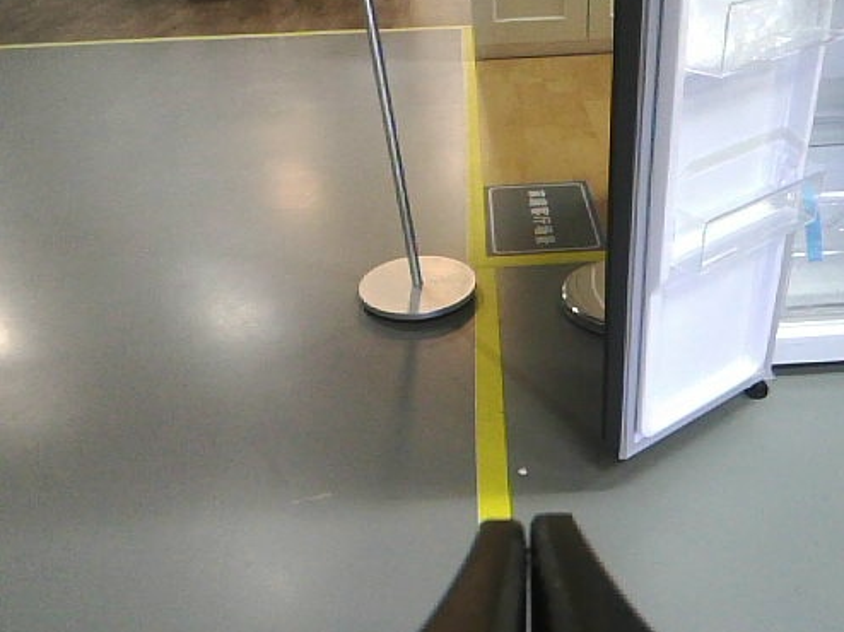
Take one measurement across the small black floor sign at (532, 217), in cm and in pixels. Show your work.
True size ≈ 28.3 cm
Endpoints: (489, 220), (593, 215)
Apparent size = √((593 − 489)² + (220 − 215)²) = 104 px
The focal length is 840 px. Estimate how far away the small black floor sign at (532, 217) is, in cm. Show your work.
Distance = focal length × true size ÷ apparent size = 840 × 28.3 ÷ 104 = 228.6 cm
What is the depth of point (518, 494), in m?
1.405
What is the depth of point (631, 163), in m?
1.103
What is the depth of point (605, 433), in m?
1.407
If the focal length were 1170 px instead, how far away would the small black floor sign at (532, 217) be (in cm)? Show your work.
Distance = focal length × true size ÷ apparent size = 1170 × 28.3 ÷ 104 = 318.4 cm
